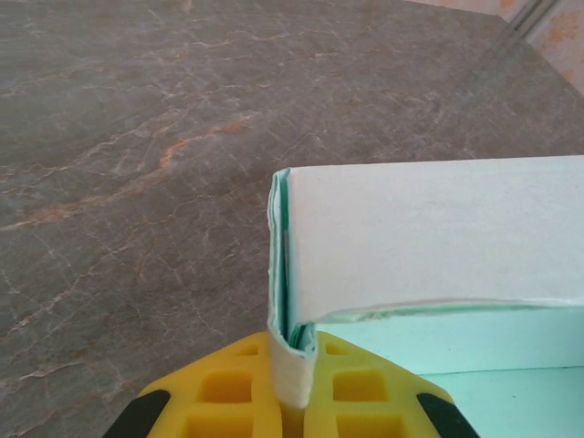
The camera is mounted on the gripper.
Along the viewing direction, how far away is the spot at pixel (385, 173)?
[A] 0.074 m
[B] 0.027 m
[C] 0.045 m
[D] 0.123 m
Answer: A
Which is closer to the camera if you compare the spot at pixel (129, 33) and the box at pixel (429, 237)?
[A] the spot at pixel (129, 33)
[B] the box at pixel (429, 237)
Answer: B
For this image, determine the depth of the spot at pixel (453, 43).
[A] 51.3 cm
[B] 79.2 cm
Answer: A
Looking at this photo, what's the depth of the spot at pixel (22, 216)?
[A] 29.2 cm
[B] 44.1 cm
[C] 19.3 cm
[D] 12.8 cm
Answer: C
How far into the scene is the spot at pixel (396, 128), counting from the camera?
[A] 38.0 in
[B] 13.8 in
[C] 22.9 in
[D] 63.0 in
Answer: B
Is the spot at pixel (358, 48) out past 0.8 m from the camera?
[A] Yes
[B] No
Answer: B
